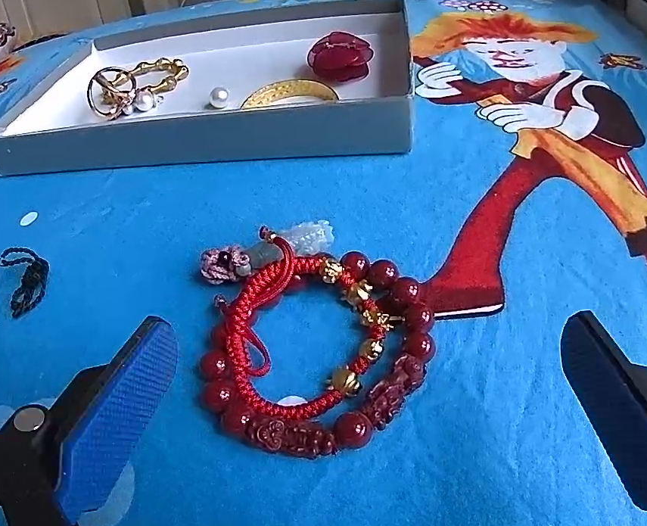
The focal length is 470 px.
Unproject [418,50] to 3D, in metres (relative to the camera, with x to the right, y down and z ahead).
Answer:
(0.068, -0.154, 0.311)

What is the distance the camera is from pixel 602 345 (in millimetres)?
85

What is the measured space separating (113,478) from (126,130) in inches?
7.91

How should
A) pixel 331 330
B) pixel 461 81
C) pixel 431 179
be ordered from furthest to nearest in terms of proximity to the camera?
pixel 461 81 > pixel 431 179 > pixel 331 330

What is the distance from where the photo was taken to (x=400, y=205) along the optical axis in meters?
0.20

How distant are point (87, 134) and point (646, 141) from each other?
0.32 m

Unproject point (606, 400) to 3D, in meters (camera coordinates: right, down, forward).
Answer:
(0.057, 0.031, 0.082)

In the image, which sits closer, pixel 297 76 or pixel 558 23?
pixel 297 76

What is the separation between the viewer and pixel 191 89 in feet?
1.02

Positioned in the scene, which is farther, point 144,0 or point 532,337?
point 144,0

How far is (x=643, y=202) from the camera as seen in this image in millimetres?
180

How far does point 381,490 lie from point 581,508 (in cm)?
6.0

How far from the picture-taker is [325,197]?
21.5 centimetres

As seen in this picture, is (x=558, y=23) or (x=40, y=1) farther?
(x=40, y=1)

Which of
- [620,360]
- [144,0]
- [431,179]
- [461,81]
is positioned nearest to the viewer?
[620,360]

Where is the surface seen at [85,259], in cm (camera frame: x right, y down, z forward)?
(-11.8, 0.2, 21.0)

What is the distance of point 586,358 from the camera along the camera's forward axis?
0.09m

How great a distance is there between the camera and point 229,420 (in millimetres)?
140

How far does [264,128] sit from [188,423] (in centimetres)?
14.4

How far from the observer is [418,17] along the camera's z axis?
14.04 inches

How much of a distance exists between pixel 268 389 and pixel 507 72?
9.83 inches

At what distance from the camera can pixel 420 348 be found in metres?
0.15

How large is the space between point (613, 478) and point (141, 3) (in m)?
1.15
